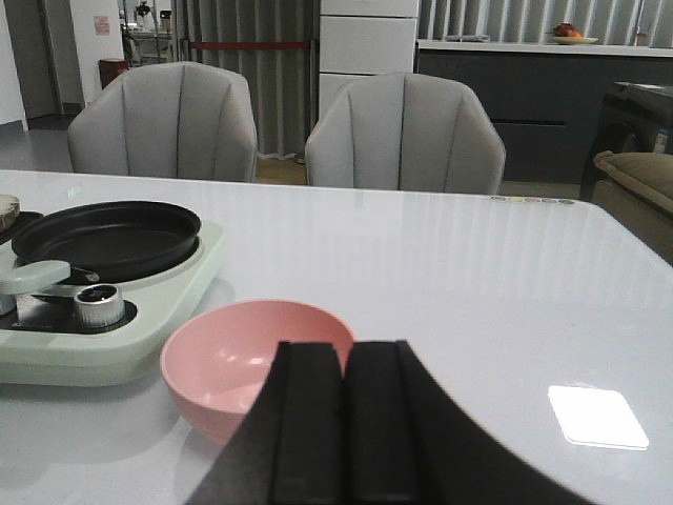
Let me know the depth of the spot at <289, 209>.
approx. 80.2cm

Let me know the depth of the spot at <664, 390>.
approx. 42.5cm

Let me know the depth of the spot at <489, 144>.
approx. 121.7cm

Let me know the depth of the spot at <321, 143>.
approx. 125.2cm

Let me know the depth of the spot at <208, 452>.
approx. 35.0cm

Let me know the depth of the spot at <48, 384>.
approx. 37.2cm

